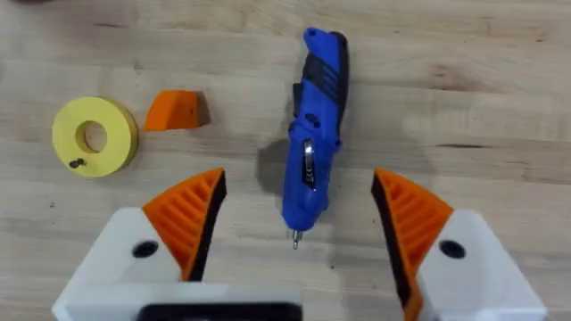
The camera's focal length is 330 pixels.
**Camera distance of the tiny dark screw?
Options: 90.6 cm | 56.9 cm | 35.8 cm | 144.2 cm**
35.8 cm

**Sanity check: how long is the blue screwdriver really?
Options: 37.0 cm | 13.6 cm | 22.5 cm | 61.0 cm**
22.5 cm

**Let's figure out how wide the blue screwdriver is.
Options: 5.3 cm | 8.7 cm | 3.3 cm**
5.3 cm

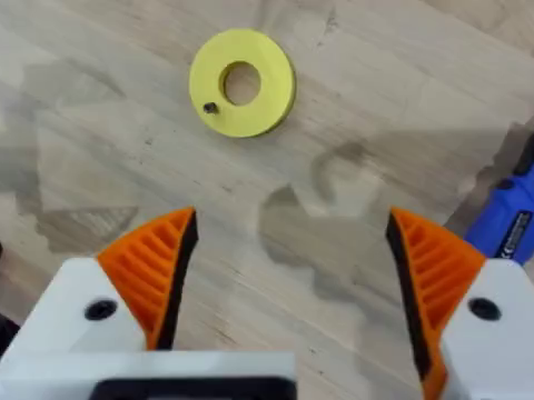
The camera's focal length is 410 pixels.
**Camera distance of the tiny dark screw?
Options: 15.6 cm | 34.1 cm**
34.1 cm

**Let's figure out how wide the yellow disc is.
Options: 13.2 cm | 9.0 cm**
9.0 cm

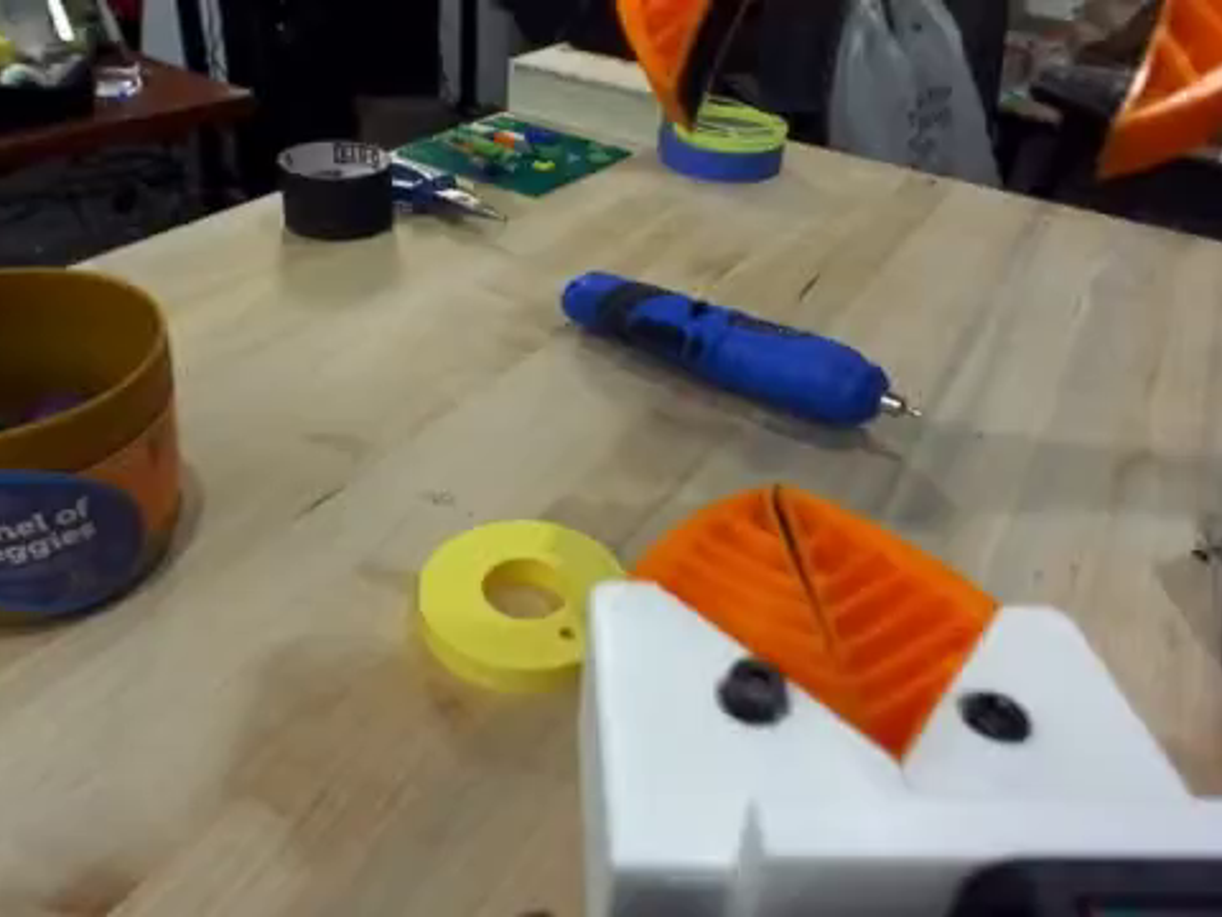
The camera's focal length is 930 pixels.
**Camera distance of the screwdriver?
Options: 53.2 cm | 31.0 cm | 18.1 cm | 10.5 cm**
53.2 cm

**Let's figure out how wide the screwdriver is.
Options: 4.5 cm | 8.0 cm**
4.5 cm

